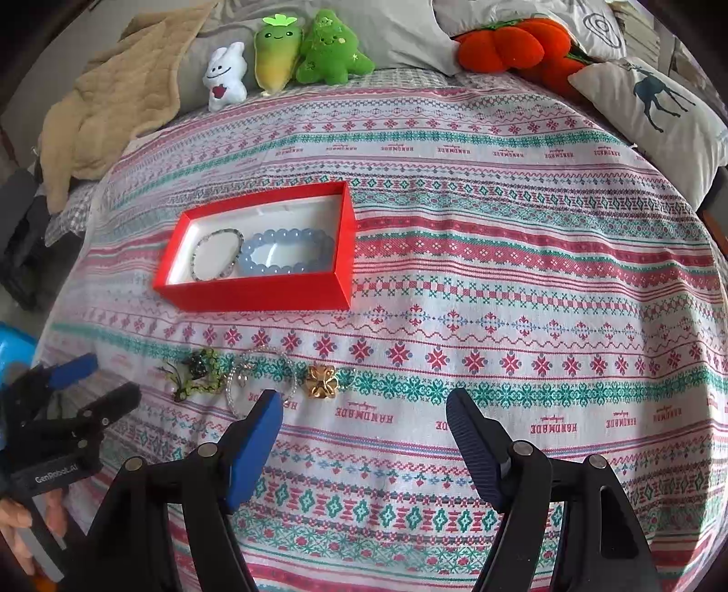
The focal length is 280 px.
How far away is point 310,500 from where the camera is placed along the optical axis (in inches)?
6.11

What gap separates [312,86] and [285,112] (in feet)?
0.685

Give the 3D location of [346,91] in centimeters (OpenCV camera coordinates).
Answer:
(-3.0, -36.5, 33.9)

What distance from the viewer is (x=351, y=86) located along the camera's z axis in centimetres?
40.3

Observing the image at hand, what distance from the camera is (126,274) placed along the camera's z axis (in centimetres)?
26.7

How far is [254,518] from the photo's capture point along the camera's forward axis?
0.482 feet

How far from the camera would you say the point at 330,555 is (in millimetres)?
138

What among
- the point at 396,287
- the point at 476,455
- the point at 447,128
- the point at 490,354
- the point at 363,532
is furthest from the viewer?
the point at 447,128

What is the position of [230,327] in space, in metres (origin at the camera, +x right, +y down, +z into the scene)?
(-0.119, 0.007, 0.228)

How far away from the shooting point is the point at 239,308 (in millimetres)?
233

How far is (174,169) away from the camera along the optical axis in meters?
0.361

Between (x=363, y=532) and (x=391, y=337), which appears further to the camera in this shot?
(x=391, y=337)

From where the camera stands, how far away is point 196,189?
1.020ft

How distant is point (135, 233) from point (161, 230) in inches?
3.15

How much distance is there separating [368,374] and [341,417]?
0.038 metres

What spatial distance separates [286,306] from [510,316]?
0.183 m

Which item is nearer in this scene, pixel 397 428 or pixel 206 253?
pixel 397 428

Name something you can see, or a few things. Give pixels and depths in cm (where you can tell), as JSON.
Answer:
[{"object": "thin beaded bracelet", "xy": [216, 259]}, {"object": "red box", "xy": [255, 296], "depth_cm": 21.1}, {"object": "pale blue bead bracelet", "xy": [286, 251]}, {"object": "orange pumpkin plush", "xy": [514, 43]}, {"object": "deer pillow", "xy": [655, 109]}, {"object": "beige blanket", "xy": [118, 105]}]
